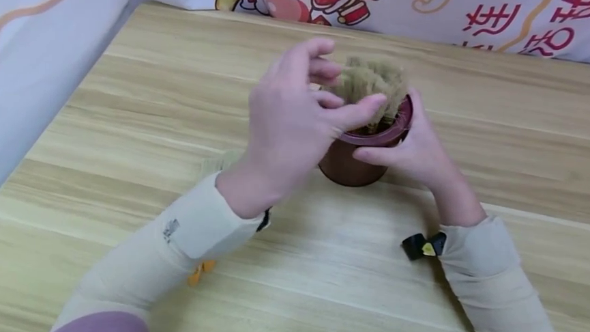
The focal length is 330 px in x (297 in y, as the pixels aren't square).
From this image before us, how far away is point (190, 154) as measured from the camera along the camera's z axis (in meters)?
0.476

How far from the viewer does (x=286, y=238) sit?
1.376ft

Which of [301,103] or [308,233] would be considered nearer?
[301,103]

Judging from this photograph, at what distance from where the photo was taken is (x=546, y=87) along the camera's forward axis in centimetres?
47.9

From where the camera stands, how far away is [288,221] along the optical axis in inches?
17.04

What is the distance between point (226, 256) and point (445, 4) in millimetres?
489

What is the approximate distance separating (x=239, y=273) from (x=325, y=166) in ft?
0.595

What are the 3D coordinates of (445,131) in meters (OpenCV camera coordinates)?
(0.218, -0.055, 0.459)

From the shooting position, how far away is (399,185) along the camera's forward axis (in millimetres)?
438

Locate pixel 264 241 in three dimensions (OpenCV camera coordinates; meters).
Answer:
(-0.037, 0.105, 0.420)

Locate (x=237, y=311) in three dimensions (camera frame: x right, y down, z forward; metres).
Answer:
(-0.065, 0.183, 0.384)

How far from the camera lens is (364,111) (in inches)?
9.30

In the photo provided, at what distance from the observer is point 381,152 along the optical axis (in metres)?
0.317

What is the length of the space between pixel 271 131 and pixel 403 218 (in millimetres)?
274

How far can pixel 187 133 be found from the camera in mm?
497

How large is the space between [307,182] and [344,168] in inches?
2.29

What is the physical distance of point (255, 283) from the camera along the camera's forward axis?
0.396 meters

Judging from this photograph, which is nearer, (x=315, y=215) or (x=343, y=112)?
(x=343, y=112)

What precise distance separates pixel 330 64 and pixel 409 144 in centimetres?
12.8

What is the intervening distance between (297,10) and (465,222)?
1.523ft
